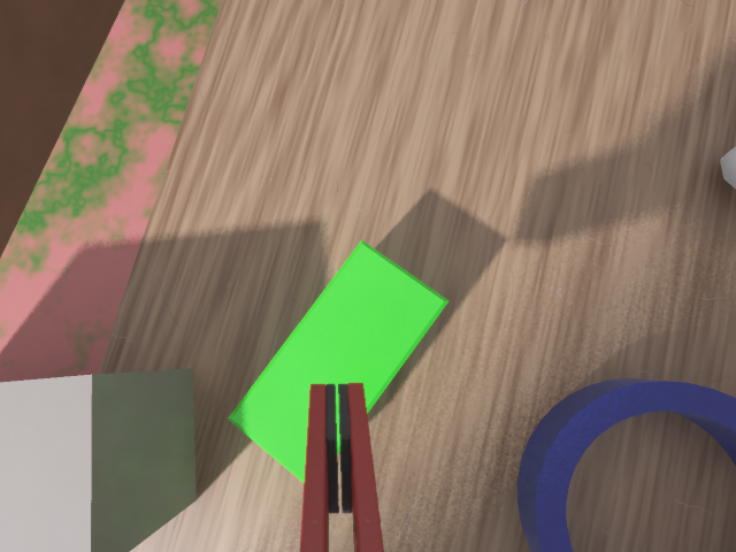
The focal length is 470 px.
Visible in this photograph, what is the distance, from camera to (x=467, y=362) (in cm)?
20.9

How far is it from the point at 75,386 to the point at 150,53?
0.18m

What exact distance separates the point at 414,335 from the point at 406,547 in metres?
0.09

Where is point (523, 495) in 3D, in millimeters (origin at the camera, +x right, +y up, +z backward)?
(60, -85, -191)

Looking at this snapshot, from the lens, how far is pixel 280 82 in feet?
0.77

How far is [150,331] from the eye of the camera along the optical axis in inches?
8.47

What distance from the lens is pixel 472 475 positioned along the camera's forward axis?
20.1cm

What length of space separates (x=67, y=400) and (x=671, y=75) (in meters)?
0.28

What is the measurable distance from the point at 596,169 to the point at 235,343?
18.0 centimetres

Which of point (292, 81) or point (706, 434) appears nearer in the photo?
point (706, 434)

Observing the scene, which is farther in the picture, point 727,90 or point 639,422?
point 727,90

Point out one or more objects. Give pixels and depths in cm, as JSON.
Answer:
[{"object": "block", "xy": [337, 350], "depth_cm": 17.5}]

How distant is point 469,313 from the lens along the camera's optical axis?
0.696ft

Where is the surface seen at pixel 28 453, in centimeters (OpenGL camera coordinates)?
(-10.1, -5.3, -13.3)

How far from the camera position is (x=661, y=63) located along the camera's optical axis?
22.8 centimetres

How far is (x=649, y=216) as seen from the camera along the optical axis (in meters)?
0.22

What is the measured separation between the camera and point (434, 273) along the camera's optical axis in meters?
0.21

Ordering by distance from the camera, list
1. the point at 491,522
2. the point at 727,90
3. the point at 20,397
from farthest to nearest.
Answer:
the point at 727,90 → the point at 491,522 → the point at 20,397
